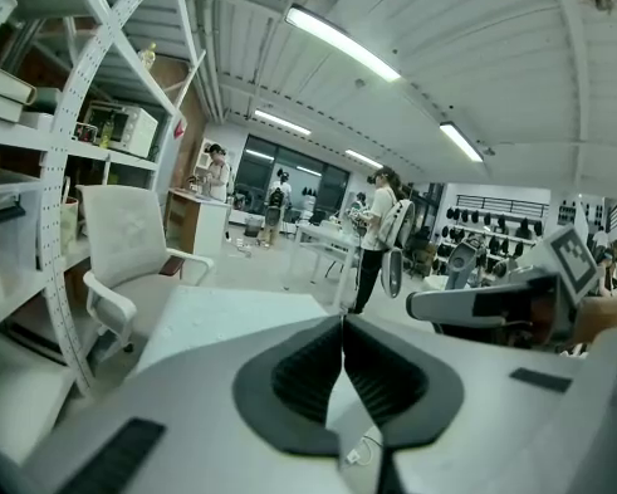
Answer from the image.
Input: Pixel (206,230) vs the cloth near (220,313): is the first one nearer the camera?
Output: no
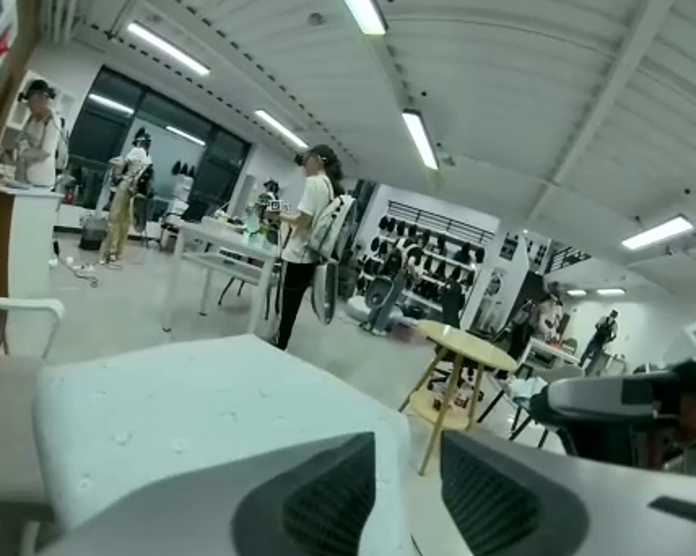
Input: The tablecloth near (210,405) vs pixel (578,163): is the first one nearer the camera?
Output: yes
